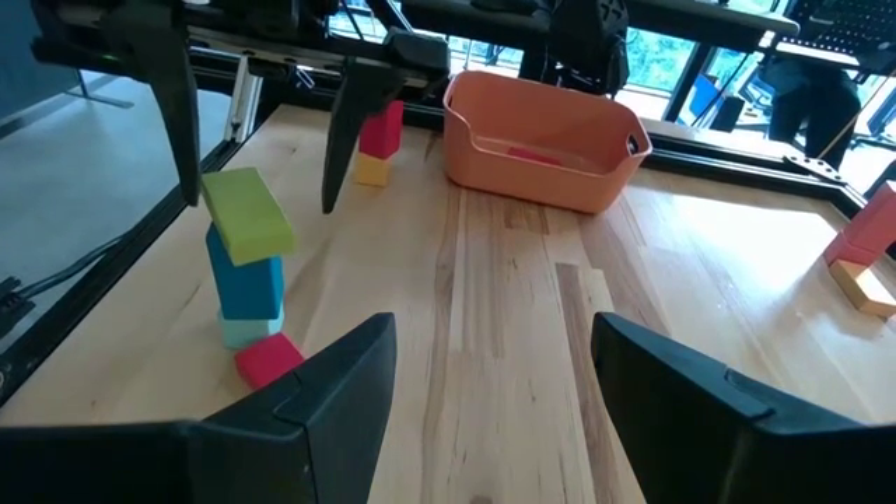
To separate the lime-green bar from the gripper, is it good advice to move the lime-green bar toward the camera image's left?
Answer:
Yes
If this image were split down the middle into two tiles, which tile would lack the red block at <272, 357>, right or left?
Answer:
Right
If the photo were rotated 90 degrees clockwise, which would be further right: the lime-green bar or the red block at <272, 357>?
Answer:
The lime-green bar
